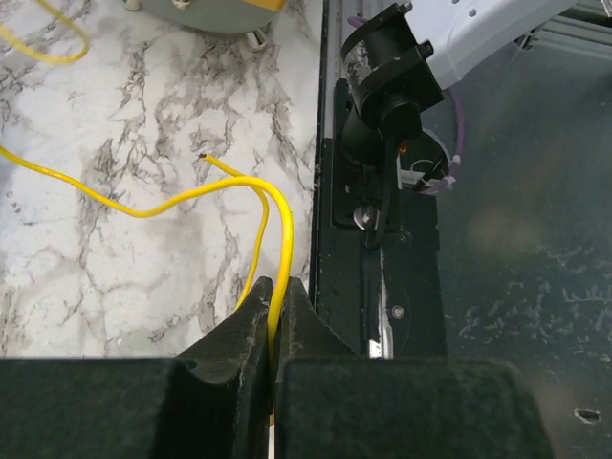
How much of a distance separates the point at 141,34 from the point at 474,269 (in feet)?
1.484

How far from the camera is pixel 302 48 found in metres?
0.522

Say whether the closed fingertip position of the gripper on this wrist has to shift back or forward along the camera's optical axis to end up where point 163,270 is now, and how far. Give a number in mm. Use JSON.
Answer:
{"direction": "forward", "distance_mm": 208}

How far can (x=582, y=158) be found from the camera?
537 mm

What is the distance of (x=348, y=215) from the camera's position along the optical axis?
0.414m

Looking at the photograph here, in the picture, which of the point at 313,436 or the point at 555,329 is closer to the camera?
the point at 313,436

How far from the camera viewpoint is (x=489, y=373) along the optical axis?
3.4cm

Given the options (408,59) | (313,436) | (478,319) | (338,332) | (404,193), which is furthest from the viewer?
(404,193)

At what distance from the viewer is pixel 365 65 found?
34.1 centimetres

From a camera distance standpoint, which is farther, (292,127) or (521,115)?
(521,115)

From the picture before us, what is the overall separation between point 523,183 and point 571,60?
28.3 cm

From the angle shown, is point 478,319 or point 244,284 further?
point 478,319

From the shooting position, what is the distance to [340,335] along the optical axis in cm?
36.5

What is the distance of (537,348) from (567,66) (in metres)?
0.454

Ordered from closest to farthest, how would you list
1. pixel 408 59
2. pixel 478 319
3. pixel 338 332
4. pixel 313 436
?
pixel 313 436
pixel 408 59
pixel 338 332
pixel 478 319

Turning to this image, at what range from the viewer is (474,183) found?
47.7 cm

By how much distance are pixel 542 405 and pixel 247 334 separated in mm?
389

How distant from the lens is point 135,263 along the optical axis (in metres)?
0.354

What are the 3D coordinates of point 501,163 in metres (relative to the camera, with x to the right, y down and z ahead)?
(0.235, -0.080, 0.501)

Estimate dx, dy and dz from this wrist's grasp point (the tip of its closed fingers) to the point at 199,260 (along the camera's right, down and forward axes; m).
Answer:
(-0.086, 0.007, 0.219)

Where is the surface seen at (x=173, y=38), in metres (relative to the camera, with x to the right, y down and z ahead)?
(-0.156, -0.224, 0.483)

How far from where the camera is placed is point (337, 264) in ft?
1.292

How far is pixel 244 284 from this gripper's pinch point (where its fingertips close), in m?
0.225

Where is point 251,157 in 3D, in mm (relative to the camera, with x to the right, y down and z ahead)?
(-56, -75, 430)

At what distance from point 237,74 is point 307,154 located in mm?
131

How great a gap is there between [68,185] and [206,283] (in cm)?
15.8

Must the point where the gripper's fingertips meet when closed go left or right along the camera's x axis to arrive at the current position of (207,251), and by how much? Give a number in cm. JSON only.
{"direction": "left", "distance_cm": 8.0}
